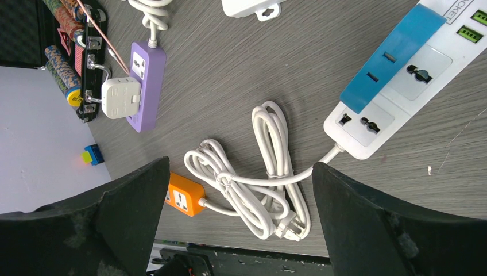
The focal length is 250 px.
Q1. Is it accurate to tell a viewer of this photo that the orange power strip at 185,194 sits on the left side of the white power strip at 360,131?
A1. yes

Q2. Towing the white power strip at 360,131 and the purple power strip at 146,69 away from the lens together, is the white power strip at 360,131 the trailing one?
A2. yes

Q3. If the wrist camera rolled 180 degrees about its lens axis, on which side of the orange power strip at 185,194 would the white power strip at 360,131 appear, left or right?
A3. left

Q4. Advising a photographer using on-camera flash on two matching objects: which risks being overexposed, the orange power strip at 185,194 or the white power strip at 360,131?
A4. the white power strip

